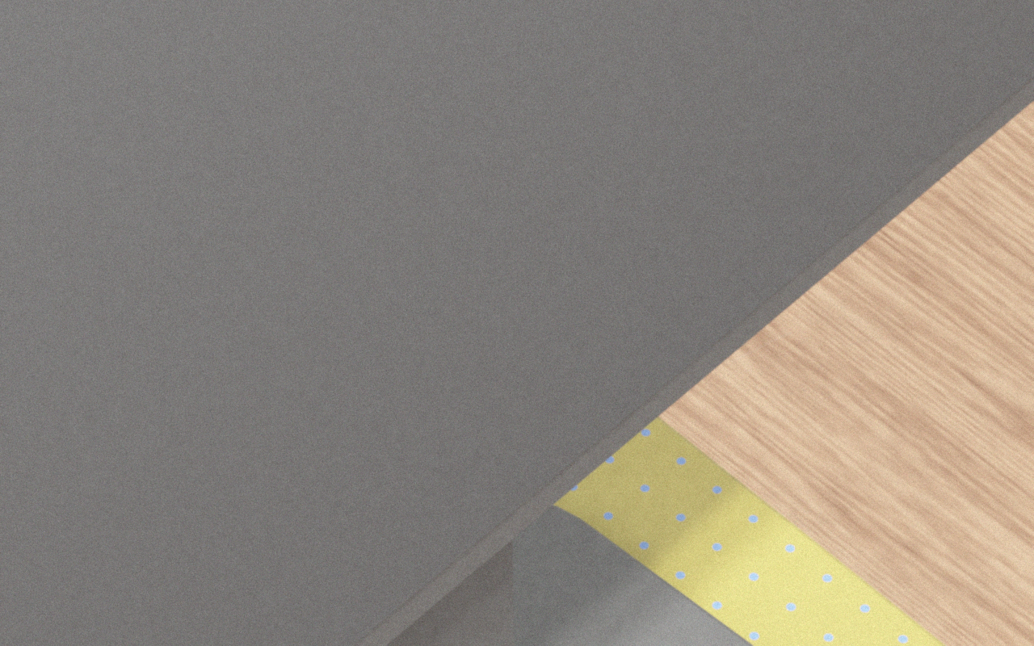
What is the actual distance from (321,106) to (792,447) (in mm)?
1448

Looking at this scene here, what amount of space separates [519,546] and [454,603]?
148 mm

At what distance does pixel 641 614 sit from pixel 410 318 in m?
0.26

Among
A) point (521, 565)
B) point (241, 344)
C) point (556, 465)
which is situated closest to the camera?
point (241, 344)

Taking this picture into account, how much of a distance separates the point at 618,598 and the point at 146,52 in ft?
1.31

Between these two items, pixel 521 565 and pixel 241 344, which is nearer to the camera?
pixel 241 344

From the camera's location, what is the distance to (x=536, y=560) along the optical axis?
1.09 meters

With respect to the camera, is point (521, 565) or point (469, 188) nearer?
point (469, 188)

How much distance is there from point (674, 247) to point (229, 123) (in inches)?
7.46

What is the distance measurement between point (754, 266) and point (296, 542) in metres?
0.15

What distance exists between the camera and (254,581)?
0.84m

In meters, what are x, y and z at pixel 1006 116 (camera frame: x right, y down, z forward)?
(0.124, -0.052, 1.012)

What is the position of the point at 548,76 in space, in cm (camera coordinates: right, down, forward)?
(0.7, -5.1, 82.4)

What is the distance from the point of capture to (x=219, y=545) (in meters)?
0.83

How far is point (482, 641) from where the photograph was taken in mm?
968

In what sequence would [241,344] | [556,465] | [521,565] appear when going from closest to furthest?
[241,344] → [556,465] → [521,565]

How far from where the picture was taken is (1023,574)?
2138mm

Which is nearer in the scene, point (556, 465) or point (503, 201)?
point (503, 201)

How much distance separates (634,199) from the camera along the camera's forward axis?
882 mm

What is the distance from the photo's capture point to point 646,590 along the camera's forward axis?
1.08 metres

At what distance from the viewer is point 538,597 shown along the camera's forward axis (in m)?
1.08

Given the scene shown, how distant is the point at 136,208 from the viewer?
2.414ft

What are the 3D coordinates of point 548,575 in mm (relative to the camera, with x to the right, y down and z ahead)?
(8, 69, 1086)
